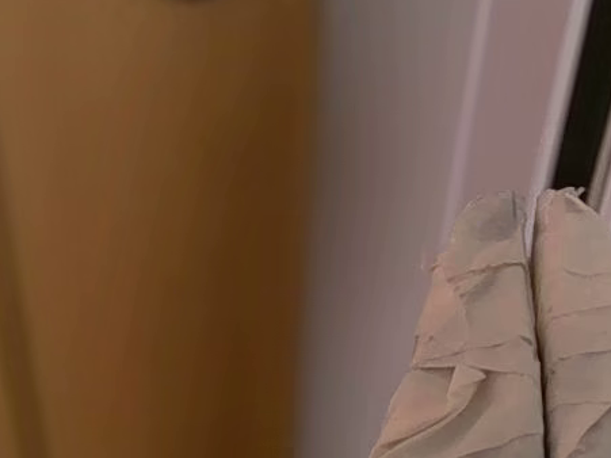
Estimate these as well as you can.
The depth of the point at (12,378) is 56.0 centimetres.
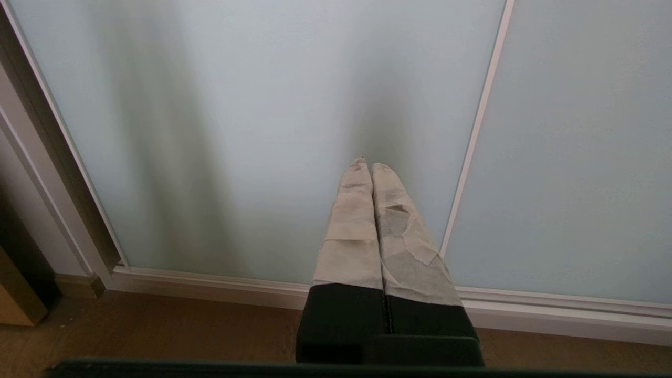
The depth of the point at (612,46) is 50.9 centimetres.
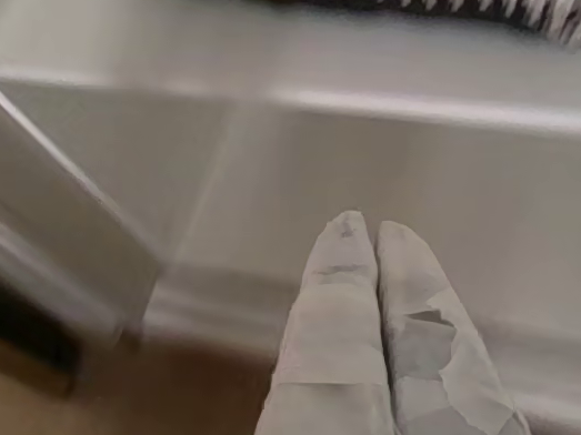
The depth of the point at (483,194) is 100.8 centimetres.
